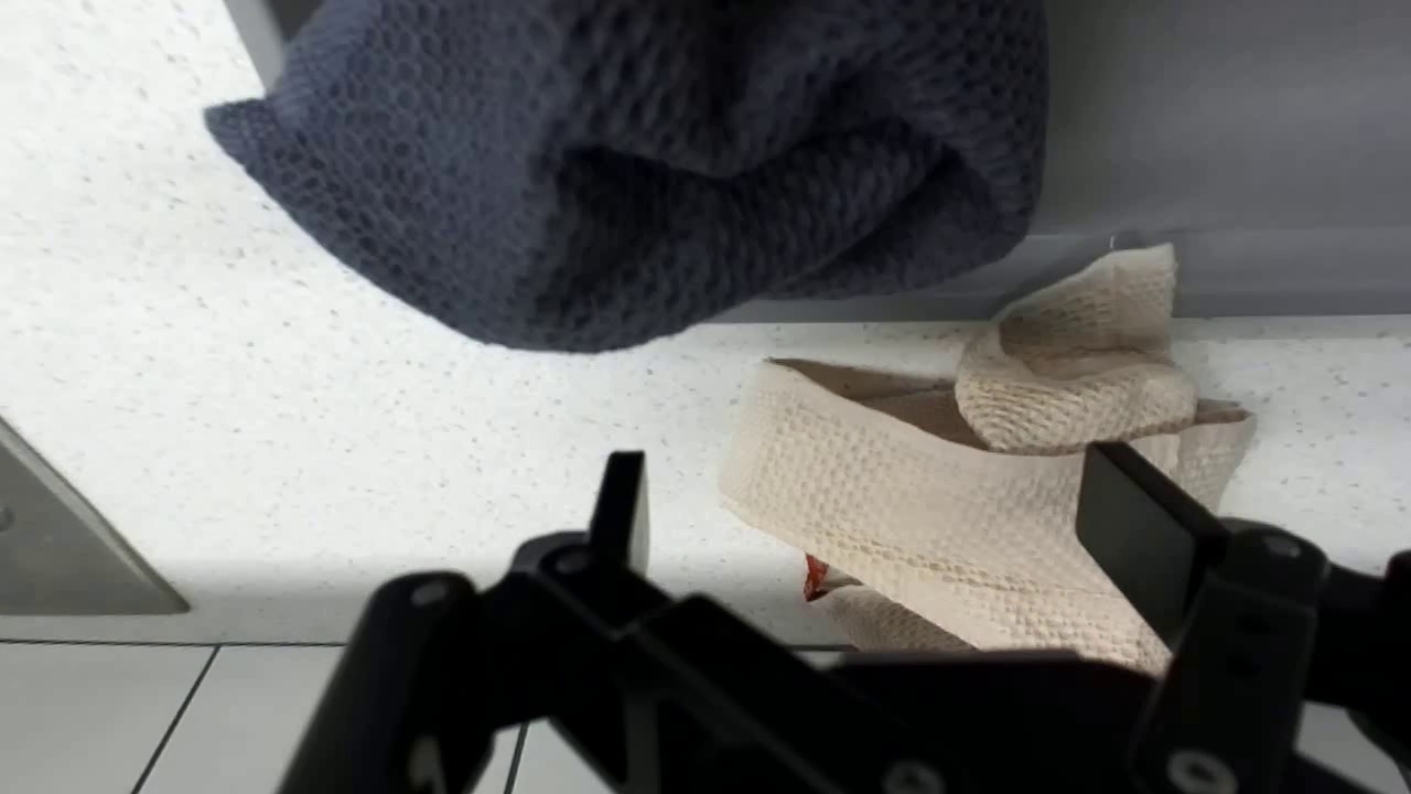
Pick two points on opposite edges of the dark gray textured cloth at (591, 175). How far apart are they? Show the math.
Actual span: about 16.8 cm
Opposite edges: (251, 175), (1040, 175)
Span in the image = 1040 - 251 = 789 px
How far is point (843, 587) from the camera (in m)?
0.382
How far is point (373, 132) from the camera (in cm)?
16.1
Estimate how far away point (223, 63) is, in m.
0.230
